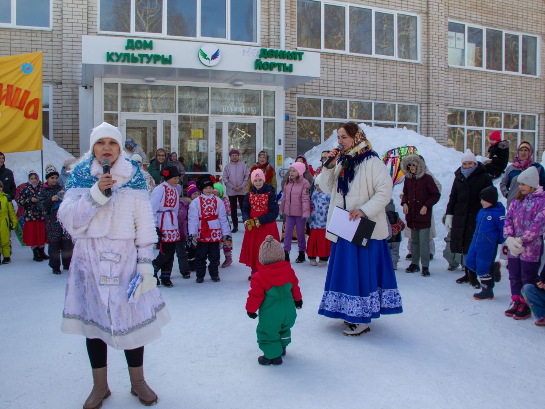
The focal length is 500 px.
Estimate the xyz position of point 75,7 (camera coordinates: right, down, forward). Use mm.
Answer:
(-5229, -5234, 13256)

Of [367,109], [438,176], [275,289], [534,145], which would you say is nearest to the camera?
[275,289]

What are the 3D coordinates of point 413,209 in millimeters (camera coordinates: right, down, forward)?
(2099, 77, 7544)

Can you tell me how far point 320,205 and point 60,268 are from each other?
13.6 feet

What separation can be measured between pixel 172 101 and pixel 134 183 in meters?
10.7

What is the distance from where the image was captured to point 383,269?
4717 mm

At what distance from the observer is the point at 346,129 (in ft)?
15.5

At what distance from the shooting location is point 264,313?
3933 mm

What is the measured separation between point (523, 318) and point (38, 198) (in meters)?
6.75

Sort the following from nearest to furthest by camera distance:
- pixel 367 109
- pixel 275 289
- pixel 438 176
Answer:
1. pixel 275 289
2. pixel 438 176
3. pixel 367 109

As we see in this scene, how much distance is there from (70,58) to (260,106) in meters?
5.27

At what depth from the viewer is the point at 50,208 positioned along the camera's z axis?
292 inches

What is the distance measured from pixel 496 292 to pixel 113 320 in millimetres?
5166

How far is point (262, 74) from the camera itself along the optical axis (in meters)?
12.7

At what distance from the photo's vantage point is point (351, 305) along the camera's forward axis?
458cm

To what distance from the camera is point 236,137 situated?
1416 centimetres

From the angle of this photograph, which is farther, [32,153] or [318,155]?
[318,155]

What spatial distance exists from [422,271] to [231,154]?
18.9 ft

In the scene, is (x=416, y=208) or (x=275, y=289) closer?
(x=275, y=289)

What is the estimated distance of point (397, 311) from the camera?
4.70 meters

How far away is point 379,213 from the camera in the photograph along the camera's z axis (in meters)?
4.72

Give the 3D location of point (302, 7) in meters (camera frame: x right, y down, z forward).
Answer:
(0.94, -6.22, 15.93)

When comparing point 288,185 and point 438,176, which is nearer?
point 288,185
